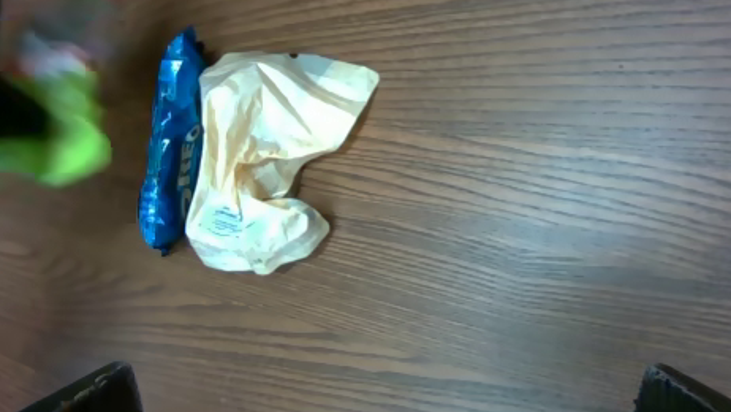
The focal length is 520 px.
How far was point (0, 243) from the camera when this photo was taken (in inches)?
22.71

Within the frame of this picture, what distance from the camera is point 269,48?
1.454ft

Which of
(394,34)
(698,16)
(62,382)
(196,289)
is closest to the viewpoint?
(698,16)

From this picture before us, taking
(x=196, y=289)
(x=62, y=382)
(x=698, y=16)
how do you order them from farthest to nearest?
(x=62, y=382) > (x=196, y=289) > (x=698, y=16)

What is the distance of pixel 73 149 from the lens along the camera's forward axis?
37.3 cm

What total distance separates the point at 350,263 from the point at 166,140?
0.180 meters

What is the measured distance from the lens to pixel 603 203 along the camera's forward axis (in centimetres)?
32.7

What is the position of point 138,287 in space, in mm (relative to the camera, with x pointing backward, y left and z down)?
(-489, 212, 76)

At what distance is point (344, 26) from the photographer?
41.4cm

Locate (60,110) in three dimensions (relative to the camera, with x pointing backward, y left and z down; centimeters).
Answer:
(-36.3, 21.2, -6.7)

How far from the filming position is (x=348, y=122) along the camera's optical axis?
386 mm

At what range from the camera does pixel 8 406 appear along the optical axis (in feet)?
1.824

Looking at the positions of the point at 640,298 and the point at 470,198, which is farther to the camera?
the point at 470,198

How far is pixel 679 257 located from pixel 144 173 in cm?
44.9

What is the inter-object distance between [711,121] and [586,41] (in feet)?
0.303

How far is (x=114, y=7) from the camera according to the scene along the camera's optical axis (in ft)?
1.724

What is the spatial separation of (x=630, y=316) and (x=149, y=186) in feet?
1.221

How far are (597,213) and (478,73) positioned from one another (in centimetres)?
12.7

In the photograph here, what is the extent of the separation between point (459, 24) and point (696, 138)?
0.177 m

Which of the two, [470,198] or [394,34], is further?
[394,34]

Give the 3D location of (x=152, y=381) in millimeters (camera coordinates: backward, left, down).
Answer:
(-476, 194, 160)

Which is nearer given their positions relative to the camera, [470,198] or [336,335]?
[470,198]

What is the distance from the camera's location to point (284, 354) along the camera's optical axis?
420mm
